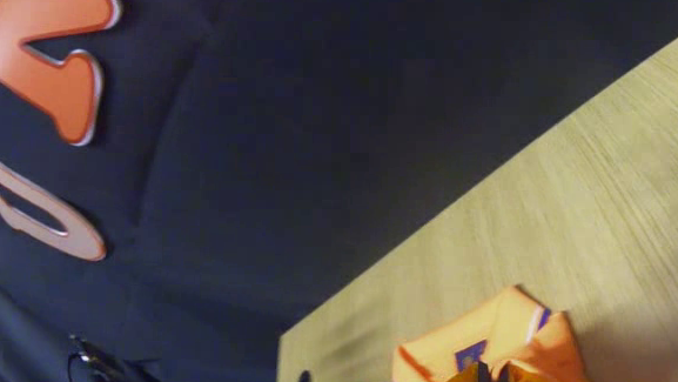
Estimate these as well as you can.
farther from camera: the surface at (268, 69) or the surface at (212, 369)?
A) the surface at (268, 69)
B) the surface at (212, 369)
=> B
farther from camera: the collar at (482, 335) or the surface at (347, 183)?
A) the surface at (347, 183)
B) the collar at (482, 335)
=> A
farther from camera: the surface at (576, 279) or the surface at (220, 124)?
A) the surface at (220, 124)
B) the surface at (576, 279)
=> A
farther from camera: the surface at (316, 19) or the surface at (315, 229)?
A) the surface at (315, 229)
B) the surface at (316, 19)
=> A
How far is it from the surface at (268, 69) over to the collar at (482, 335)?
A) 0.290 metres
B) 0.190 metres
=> A
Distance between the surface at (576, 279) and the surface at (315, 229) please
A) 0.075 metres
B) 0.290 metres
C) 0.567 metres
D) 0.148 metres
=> B
